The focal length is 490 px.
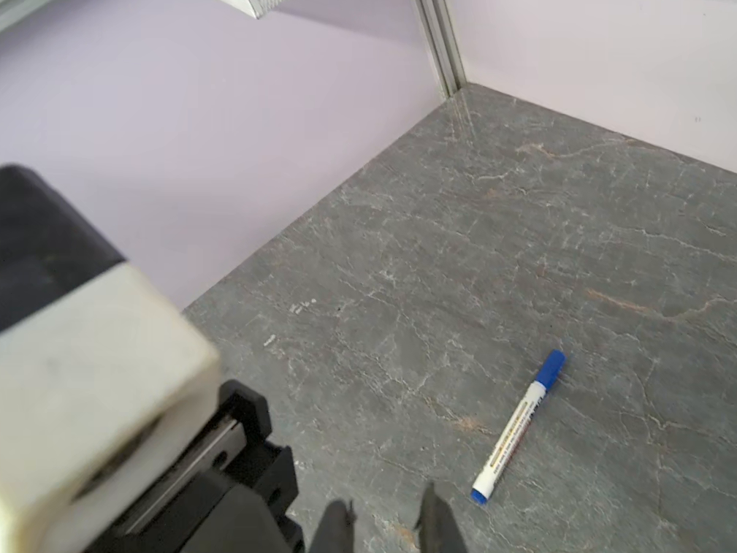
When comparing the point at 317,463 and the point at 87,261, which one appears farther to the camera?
the point at 317,463

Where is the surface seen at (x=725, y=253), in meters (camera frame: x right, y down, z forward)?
(0.325, -0.021, 0.437)

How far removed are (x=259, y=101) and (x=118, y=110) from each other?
17.4cm

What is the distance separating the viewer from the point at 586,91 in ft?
1.938

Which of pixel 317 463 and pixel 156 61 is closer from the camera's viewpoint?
pixel 317 463

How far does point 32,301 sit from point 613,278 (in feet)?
1.604

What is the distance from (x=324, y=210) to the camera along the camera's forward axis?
0.727 m

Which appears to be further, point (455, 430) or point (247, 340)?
point (247, 340)

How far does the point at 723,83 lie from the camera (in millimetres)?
446

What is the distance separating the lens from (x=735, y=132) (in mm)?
463

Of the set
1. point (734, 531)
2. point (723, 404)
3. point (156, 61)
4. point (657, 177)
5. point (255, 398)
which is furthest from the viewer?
point (156, 61)

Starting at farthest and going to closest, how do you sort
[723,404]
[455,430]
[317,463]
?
[317,463]
[455,430]
[723,404]

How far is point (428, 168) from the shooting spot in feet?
2.258

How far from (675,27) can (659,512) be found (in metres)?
0.403

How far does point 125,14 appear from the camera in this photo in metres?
0.556

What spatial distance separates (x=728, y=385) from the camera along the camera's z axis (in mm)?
374

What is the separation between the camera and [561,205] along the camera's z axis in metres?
0.548

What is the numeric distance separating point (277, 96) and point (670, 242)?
1.679ft

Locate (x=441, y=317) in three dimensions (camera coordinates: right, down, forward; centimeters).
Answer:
(7.9, 3.9, 52.3)

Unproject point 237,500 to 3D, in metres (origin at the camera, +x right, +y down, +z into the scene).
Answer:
(-0.032, 0.052, 0.126)

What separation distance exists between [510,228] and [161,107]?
0.451 m

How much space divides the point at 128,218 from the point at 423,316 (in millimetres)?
408

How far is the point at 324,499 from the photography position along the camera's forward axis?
455mm
